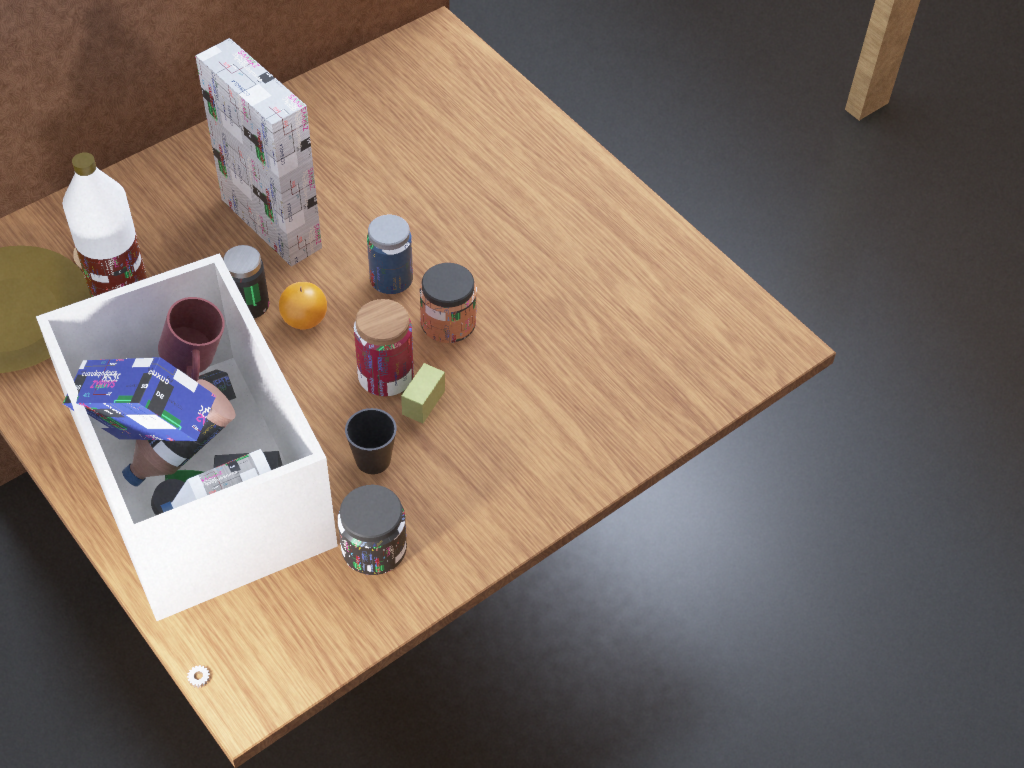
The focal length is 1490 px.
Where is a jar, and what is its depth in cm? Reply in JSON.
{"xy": [448, 302], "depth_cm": 219.4}
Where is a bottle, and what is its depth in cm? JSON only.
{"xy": [102, 228], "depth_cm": 210.0}
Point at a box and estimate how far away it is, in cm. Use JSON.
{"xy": [261, 150], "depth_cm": 218.9}
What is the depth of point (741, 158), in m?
3.425
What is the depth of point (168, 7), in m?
2.330
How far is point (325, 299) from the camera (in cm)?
226.0
